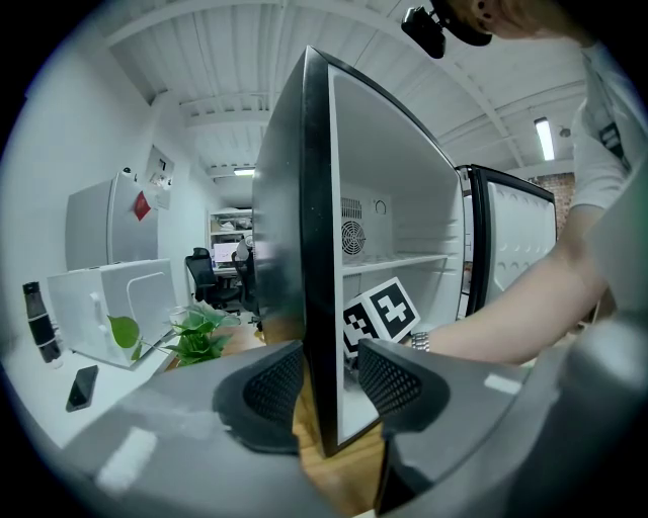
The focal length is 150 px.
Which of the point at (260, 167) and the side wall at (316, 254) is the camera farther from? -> the point at (260, 167)
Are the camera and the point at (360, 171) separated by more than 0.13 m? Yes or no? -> yes
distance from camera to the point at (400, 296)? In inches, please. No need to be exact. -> around 7 in
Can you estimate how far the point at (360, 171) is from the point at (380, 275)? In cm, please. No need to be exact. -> around 29 cm
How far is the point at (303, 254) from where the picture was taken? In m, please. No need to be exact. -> around 0.10 m
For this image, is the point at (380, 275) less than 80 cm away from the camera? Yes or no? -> yes
